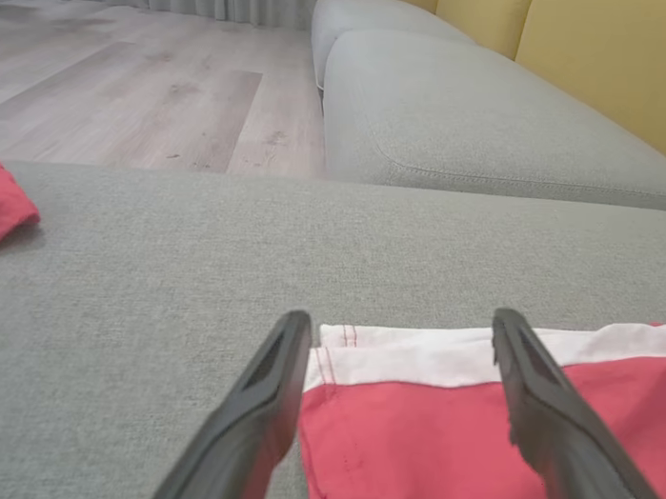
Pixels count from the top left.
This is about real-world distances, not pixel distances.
the spot at pixel (x=207, y=184) / the spot at pixel (x=473, y=239) distance: 0.221 m
line length the spot at pixel (x=246, y=424) to the spot at pixel (x=108, y=28): 3.205 m
camera distance difference the spot at pixel (x=473, y=239) vs the spot at pixel (x=246, y=424): 0.266 m
larger camera distance the spot at pixel (x=108, y=28) or the spot at pixel (x=207, y=184): the spot at pixel (x=108, y=28)
estimated depth of the spot at pixel (x=469, y=53): 1.230 m
camera-to-spot at pixel (x=159, y=276) distance: 0.278 m
